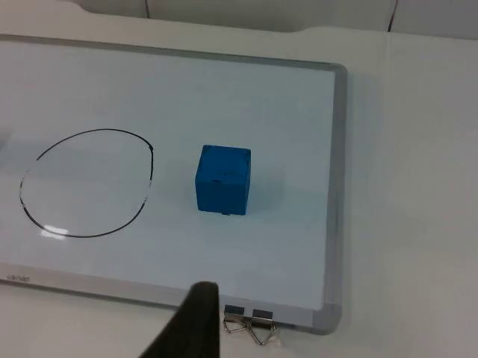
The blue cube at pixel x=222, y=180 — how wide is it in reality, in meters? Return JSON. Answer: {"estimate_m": 0.052}
